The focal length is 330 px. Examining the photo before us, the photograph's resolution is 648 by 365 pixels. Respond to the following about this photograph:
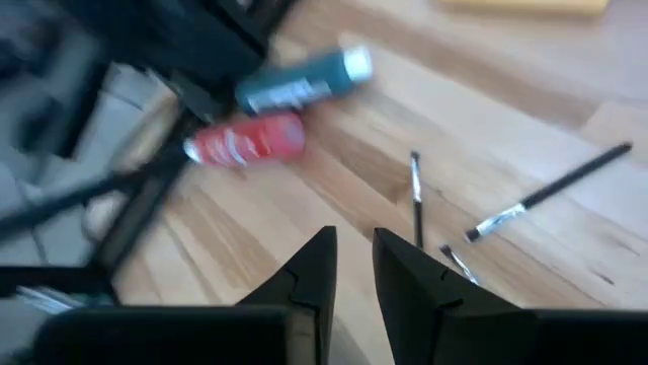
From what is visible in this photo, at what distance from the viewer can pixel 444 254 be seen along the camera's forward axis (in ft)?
0.949

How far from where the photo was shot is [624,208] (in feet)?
0.778

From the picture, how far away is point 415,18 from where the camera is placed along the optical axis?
1.162 feet

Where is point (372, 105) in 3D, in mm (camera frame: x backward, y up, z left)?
(-357, 85, -52)

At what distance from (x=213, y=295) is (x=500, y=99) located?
38.4 cm

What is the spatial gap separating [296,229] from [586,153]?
0.274m

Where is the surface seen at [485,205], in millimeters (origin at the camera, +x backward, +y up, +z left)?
(-282, -18, -139)

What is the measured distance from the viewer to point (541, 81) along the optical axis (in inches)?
11.08

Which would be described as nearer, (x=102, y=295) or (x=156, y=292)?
(x=156, y=292)

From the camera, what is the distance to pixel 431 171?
31.0 cm

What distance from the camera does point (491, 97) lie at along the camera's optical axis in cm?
29.9

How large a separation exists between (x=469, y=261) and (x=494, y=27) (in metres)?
0.220

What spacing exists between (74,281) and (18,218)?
0.135m

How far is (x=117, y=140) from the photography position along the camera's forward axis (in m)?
0.590

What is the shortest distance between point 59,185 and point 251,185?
18.63 inches

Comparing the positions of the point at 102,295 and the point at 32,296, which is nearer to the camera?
the point at 32,296

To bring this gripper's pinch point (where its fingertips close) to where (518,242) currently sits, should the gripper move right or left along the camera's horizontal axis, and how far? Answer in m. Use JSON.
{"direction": "right", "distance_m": 0.147}

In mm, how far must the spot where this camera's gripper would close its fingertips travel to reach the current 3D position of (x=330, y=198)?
248

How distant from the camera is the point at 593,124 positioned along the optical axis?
10.11 inches

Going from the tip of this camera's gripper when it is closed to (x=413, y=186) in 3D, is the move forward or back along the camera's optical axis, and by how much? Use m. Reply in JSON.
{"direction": "forward", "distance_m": 0.207}

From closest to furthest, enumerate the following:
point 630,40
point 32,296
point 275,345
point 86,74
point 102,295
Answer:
point 275,345 → point 630,40 → point 32,296 → point 102,295 → point 86,74

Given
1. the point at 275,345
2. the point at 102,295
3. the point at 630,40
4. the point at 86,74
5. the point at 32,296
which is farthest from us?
the point at 86,74

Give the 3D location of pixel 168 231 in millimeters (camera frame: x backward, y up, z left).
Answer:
(-473, -69, 225)

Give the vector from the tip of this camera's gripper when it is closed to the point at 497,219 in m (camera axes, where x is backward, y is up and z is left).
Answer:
(-0.166, -0.011, -0.135)

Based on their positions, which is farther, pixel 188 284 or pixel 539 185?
pixel 188 284

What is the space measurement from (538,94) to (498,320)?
30.3cm

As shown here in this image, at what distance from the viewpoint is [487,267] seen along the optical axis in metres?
0.271
